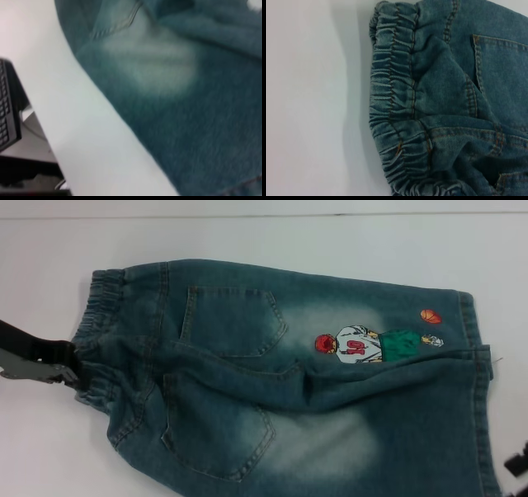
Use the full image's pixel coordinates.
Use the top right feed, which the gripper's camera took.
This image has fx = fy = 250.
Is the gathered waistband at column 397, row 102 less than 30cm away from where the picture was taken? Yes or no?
Yes

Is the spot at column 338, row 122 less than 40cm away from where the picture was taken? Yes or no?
Yes

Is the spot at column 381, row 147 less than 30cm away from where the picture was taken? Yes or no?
Yes

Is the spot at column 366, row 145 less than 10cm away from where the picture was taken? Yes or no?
No

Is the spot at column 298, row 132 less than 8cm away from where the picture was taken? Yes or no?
No

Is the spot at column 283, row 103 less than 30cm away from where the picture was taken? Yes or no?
Yes

